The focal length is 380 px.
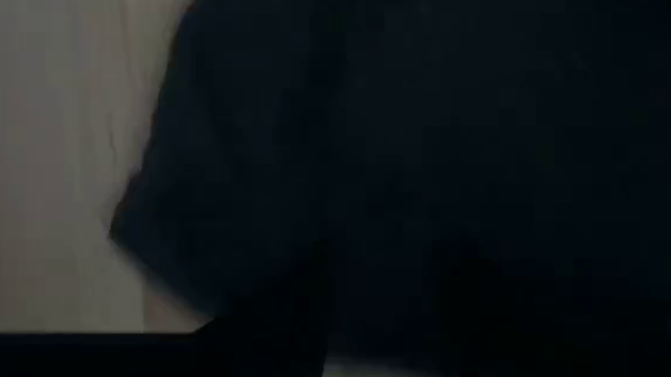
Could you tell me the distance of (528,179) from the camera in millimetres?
114

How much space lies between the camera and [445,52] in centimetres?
11.8

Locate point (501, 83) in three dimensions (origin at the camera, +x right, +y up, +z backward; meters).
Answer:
(0.051, 0.032, -0.115)

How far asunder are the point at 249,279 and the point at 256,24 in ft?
0.272

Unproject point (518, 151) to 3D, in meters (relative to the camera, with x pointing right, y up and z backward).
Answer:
(0.056, 0.011, -0.114)

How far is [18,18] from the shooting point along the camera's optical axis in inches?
5.20

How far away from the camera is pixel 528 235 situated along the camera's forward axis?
11.4 centimetres

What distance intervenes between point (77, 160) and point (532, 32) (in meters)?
0.150

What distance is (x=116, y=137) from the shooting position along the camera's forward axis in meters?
0.127

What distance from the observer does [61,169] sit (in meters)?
0.127

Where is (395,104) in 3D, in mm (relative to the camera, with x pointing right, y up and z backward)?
(19, 27, -120)

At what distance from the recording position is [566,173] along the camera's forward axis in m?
0.112

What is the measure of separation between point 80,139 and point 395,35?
0.354ft

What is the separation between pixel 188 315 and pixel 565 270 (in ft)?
0.383

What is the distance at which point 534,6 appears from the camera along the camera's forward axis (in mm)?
114

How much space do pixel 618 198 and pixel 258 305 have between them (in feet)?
0.350

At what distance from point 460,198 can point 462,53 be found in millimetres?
45

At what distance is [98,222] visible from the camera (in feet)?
0.412
